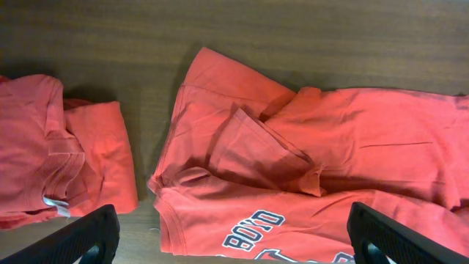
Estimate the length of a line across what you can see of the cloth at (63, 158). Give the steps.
True span ~ 19.6 cm
Edges: (56, 79), (68, 214)
Span in the image = sqrt((68 - 56)**2 + (214 - 79)**2) = 136 px
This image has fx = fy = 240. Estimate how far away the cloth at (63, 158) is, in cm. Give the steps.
Depth = focal length * true span / span in the image = 240 * 19.6 / 136 = 34.6 cm
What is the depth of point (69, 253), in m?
0.069
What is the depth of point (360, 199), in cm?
35.6
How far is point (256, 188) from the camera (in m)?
0.353
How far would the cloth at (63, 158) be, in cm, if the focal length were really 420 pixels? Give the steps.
Depth = focal length * true span / span in the image = 420 * 19.6 / 136 = 60.5 cm
